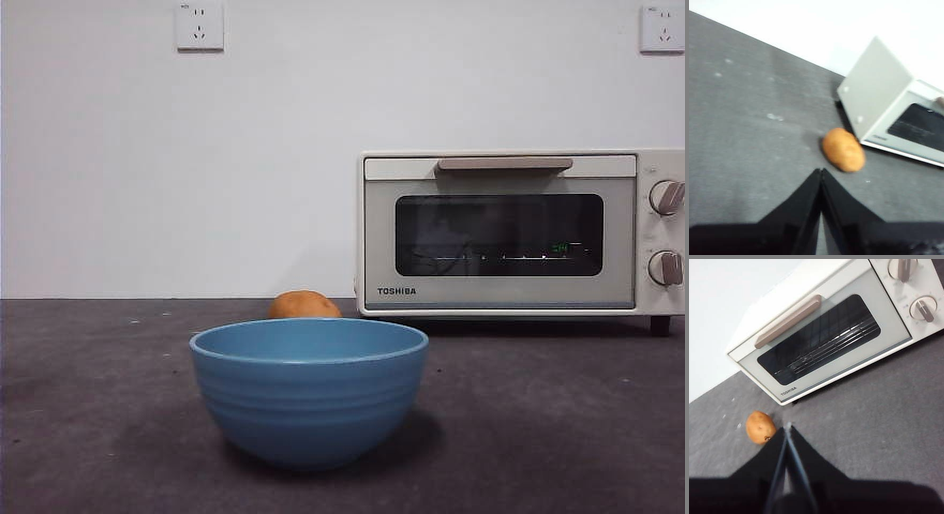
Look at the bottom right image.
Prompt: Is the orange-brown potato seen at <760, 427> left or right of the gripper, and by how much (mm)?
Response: Left 58 mm.

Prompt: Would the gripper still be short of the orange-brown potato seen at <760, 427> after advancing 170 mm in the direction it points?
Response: Yes.

